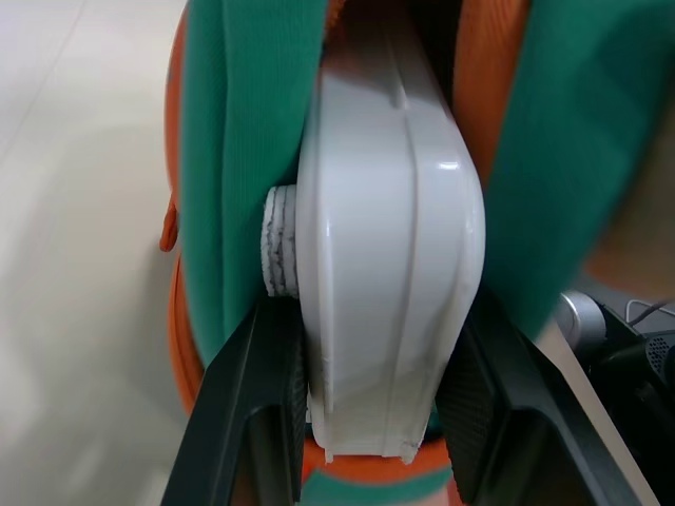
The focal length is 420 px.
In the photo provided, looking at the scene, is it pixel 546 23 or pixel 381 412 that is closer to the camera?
pixel 546 23

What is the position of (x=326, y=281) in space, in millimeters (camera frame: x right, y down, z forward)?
(-2, 4, 60)

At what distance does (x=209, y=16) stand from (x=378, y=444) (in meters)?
0.088

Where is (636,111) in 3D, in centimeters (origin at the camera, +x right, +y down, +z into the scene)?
(4.6, -2.2, 6.3)

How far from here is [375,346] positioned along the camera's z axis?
66 millimetres

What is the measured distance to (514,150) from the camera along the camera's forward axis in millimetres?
65

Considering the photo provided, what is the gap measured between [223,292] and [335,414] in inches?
1.28

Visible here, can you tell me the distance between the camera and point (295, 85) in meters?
0.065

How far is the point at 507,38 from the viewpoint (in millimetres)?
62

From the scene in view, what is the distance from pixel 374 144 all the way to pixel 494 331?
0.116 feet

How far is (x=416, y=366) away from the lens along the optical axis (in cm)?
7.0

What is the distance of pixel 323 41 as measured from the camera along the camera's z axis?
0.071m

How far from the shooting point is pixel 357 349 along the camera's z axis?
67mm

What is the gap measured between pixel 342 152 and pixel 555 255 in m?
0.041

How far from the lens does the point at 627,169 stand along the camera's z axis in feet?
0.216

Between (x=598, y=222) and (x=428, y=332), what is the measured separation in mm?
35

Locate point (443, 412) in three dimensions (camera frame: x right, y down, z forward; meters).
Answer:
(0.020, 0.029, 0.077)

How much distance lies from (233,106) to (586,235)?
0.062 meters

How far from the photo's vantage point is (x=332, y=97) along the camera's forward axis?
72 millimetres
